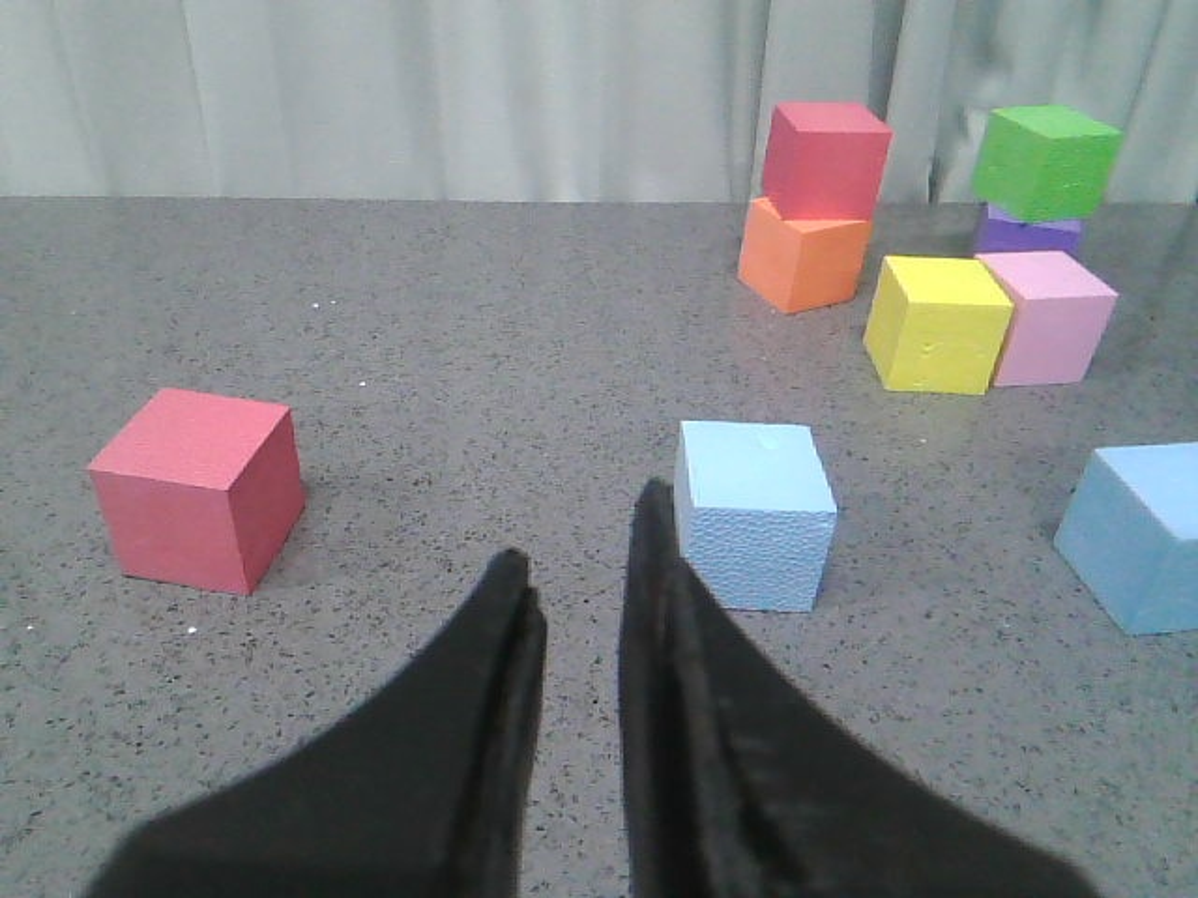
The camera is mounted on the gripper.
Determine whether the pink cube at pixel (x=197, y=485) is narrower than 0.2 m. yes
